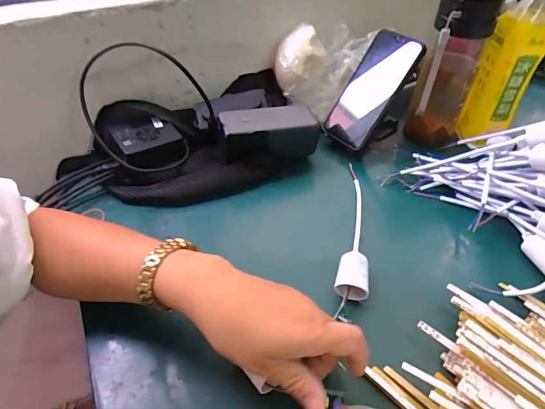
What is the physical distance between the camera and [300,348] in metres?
0.268

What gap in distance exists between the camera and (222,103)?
525 millimetres

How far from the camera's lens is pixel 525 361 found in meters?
0.305

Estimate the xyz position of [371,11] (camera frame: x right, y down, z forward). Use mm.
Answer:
(170, -333, 660)

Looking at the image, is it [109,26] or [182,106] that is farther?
[182,106]

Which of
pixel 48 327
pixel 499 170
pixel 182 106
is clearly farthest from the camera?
pixel 48 327

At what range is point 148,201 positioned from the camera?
1.551 ft

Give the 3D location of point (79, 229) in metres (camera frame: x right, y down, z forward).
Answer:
(-0.170, 0.022, 0.338)

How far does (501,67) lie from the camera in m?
0.485

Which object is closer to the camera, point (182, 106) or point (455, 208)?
point (455, 208)

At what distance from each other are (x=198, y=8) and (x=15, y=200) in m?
0.323

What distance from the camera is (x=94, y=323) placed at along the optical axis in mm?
358

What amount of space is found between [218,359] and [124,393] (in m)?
0.082

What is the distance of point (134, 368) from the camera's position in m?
0.336

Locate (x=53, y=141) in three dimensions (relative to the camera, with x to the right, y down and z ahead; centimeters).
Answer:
(-29.8, -8.5, 52.1)

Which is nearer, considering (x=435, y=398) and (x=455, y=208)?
(x=435, y=398)

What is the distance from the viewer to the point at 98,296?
0.340 metres

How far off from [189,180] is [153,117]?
106 millimetres

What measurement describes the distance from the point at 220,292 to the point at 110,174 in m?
0.286

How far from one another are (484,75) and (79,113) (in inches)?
21.34

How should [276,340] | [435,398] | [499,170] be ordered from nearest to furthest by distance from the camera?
[276,340]
[435,398]
[499,170]

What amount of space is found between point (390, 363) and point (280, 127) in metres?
0.303

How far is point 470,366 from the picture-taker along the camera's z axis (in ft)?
1.017
